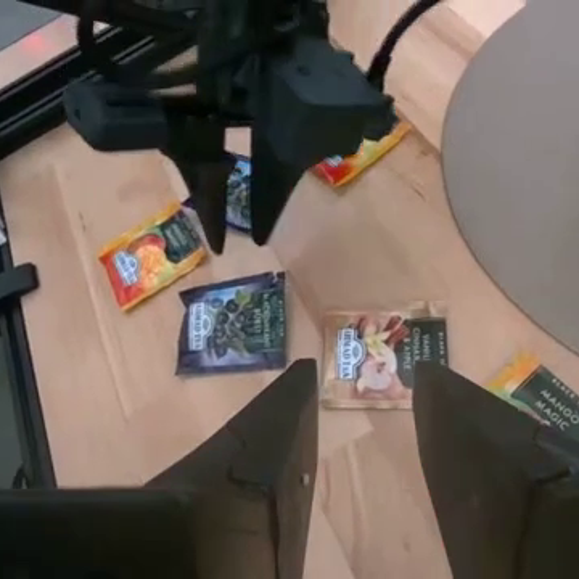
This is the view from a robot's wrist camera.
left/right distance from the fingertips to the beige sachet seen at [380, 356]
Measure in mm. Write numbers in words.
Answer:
Twenty-five millimetres right
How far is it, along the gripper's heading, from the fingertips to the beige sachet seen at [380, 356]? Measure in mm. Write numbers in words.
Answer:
One hundred eighty-two millimetres
